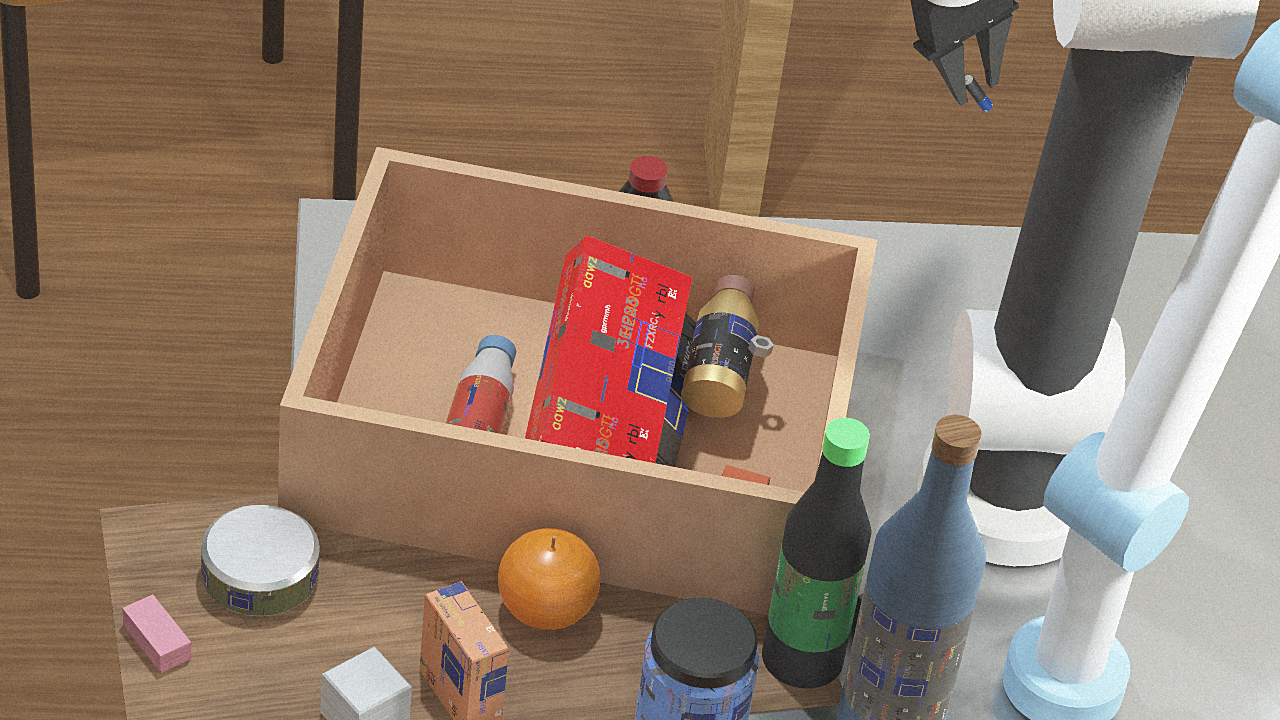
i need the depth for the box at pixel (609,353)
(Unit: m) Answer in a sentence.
I'd say 2.27 meters.
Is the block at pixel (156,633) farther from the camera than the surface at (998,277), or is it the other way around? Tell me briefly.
The surface at (998,277).
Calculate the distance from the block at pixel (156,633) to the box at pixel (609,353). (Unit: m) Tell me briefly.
Somewhere around 0.39 meters.
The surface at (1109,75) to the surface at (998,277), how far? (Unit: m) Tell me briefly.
Best guess: 0.58 meters.
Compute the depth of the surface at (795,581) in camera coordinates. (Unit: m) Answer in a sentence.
The camera is 2.15 meters from the surface at (795,581).
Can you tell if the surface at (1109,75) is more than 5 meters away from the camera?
no
